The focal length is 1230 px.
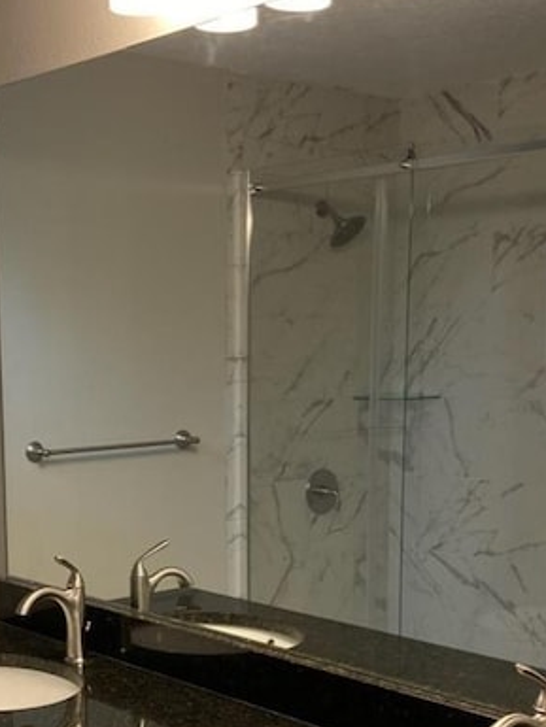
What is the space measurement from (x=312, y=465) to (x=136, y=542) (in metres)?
0.51

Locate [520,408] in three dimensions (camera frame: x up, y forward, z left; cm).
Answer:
(-6, 167, -32)

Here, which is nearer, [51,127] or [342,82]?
[342,82]

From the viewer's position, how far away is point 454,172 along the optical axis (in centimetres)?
177

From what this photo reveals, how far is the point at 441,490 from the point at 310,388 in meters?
0.32

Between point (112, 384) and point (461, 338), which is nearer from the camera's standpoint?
point (461, 338)

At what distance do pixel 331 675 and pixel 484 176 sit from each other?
0.76 metres

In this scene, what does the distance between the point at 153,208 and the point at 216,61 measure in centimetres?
31

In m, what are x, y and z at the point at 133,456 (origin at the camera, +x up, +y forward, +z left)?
(-0.18, 2.38, 0.27)

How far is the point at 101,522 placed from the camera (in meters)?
2.44

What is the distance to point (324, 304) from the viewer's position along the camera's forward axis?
77.5 inches

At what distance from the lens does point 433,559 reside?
5.85 feet

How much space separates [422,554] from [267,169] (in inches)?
27.4

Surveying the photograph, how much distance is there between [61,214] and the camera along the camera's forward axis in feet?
8.16

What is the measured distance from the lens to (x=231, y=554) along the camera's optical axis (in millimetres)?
2160

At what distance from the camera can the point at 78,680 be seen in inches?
85.9

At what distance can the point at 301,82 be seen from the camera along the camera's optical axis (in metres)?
2.00

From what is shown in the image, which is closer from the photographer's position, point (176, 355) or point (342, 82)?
point (342, 82)

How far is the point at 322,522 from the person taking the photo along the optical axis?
1.97 m

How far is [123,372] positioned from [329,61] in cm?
76

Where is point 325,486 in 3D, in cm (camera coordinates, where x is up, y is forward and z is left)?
(-20, 197, -8)
